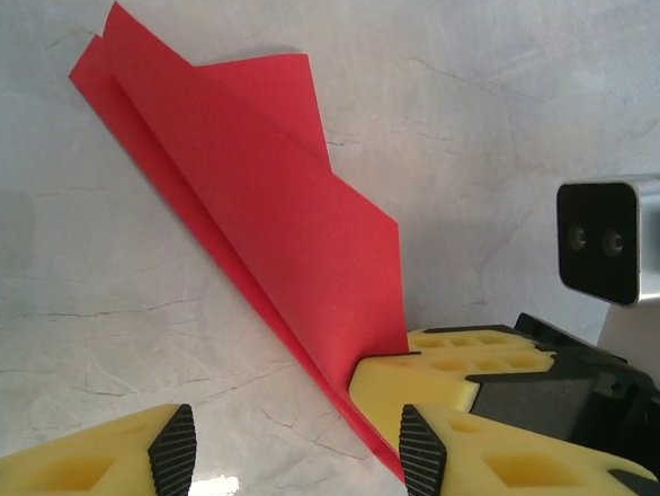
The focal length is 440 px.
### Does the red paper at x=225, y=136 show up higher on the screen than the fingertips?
yes

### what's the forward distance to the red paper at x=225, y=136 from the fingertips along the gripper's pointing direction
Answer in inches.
~2.6 inches

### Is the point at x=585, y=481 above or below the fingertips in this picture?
below

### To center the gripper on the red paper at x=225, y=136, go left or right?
left

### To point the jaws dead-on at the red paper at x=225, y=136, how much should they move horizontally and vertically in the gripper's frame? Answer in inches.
left 0.8 inches; up 1.9 inches

